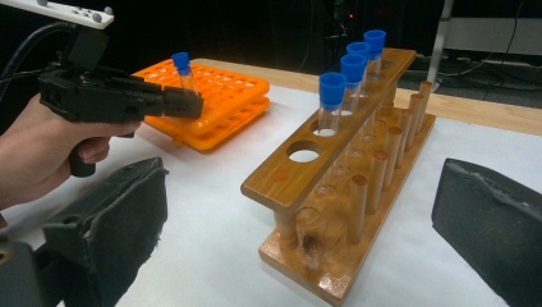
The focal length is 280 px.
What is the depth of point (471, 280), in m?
0.183
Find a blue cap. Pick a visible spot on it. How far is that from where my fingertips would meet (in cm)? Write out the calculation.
Where the fingertips would meet: pixel (292, 169), depth ≈ 11.2 cm
Blue cap: pixel (331, 79), depth ≈ 17.0 cm
Forward = object depth − fingertip depth = 17.0 − 11.2 = 5.8 cm
Right of the fingertips ≈ 2.9 cm
Down from the fingertips ≈ -5.1 cm
Straight-line distance = √(forward² + right² + down²) = √(5.8² + 2.9² + (-5.1)²) = 8.2 cm
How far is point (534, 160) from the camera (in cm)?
25.8
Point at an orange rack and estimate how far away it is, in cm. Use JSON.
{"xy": [235, 101], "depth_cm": 33.2}
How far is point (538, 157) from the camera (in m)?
0.259
